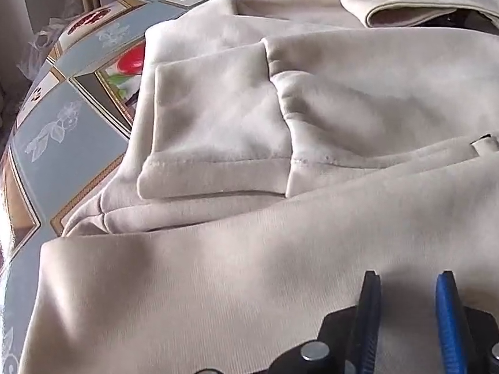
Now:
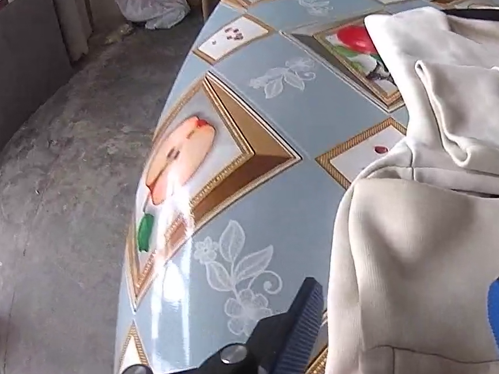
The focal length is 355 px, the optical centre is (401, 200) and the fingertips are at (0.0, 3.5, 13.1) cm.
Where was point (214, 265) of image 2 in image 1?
out of view
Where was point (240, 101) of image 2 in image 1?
[15, 172]
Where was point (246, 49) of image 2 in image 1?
[36, 109]
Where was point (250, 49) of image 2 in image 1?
[39, 108]
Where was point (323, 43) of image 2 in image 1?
[100, 77]
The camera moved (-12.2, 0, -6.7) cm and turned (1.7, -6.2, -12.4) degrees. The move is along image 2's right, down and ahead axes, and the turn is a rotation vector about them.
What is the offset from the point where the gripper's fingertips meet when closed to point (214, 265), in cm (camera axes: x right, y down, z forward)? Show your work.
Same point in image 1: out of view, so can't triangulate
Depth by eye ≈ 15.4 cm
Right of the camera ≈ -9.1 cm
Down from the camera ≈ 3.2 cm
From the fingertips = (right, down, depth) − fingertips = (-9.1, 3.2, 15.4) − (0.0, 3.5, 13.1) = (-9.1, -0.3, 2.3) cm
Between the fingers? no
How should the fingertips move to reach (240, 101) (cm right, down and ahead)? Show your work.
Same point in image 1: (15, 172)
Lens distortion: too large to triangulate
Depth by eye ≈ 22.2 cm
Right of the camera ≈ -11.1 cm
Down from the camera ≈ -6.8 cm
From the fingertips = (right, down, depth) − fingertips = (-11.1, -6.8, 22.2) − (0.0, 3.5, 13.1) = (-11.1, -10.3, 9.1) cm
Between the fingers? no
